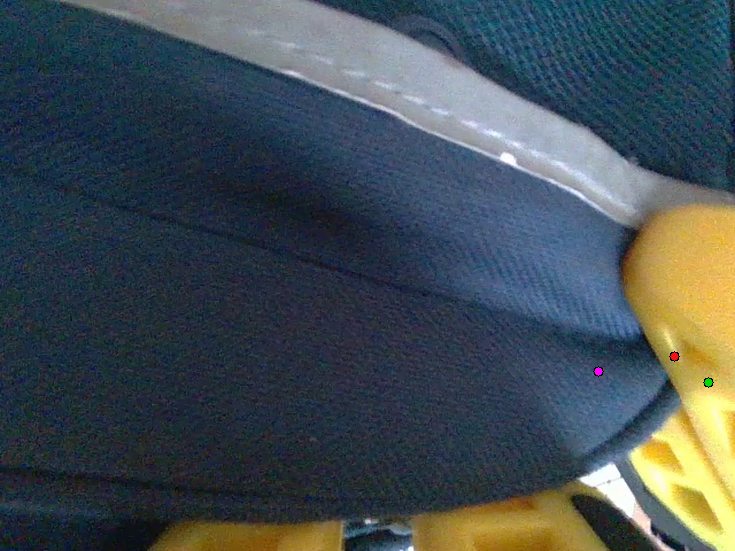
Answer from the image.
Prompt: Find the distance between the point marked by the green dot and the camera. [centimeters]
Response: 6.3cm.

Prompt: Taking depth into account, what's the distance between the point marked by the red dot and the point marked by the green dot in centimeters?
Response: 0.5cm.

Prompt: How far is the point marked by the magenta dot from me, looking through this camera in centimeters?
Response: 7.6cm.

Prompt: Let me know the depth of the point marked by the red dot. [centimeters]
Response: 6.7cm.

